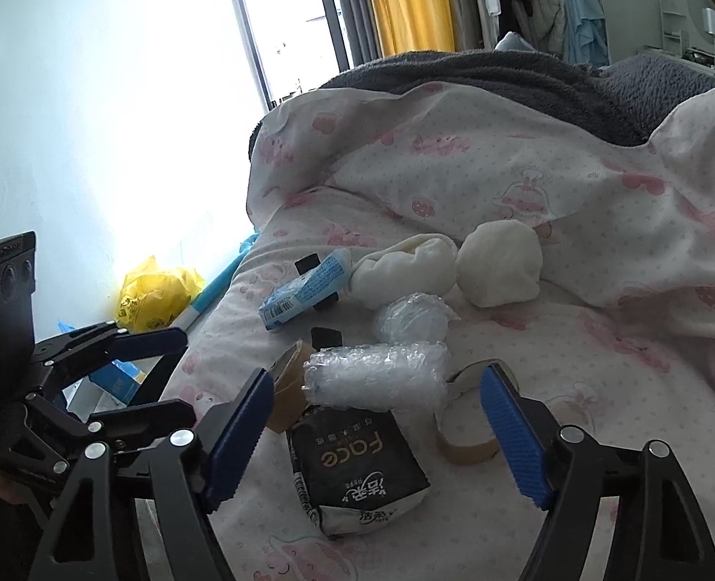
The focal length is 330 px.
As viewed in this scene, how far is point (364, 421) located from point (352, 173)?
0.302 meters

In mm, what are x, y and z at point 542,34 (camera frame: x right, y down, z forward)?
(1060, -1497, 1270)

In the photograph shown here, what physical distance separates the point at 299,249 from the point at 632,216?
0.299 metres

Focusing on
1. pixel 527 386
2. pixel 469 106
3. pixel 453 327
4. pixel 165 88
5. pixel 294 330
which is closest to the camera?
pixel 527 386

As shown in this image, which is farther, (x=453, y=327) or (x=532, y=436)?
(x=453, y=327)

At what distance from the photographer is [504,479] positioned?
0.430ft

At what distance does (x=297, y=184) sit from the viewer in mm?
442

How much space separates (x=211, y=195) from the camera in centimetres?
159.1

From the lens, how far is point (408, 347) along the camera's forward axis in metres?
0.148

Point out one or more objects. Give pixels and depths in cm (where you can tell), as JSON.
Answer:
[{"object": "blue tissue pack", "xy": [305, 297], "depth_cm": 21.4}, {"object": "blue box", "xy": [116, 381], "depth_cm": 65.2}, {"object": "cardboard tape ring", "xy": [288, 392]}, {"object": "grey blanket", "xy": [485, 73], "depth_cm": 31.1}, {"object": "bubble-wrap roll", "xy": [378, 376], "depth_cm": 14.2}, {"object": "yellow bag", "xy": [159, 297], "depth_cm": 96.1}]

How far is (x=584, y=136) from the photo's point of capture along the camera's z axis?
23.5cm

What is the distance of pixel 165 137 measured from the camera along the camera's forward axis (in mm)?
1221

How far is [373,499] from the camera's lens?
12.2 centimetres

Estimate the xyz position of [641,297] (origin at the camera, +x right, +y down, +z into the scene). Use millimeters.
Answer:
(193, 7, 165)

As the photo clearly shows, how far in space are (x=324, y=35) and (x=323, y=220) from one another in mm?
2373

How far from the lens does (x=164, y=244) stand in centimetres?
125.4

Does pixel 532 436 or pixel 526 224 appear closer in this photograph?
pixel 532 436
